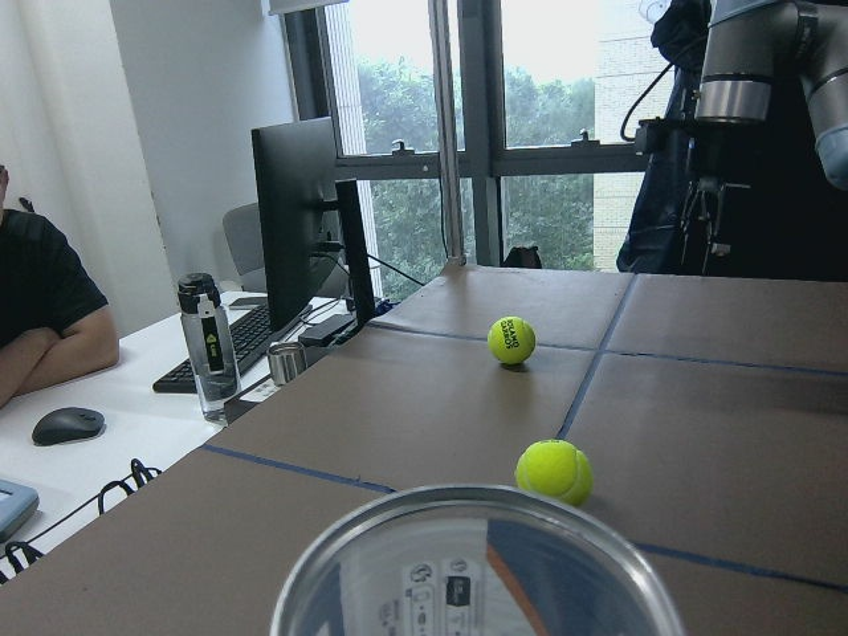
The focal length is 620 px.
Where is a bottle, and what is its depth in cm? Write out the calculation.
Pixel: (204, 323)
Opposite edges: (193, 273), (223, 408)
Size in pixels = sqrt((223 - 193)^2 + (408 - 273)^2) = 138 px
Physical size: about 22.2 cm
Depth = focal length * physical size / size in pixels = 620 * 22.2 / 138 = 99.7 cm
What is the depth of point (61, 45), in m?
2.055
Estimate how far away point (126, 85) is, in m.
2.038
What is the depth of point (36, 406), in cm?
111.1
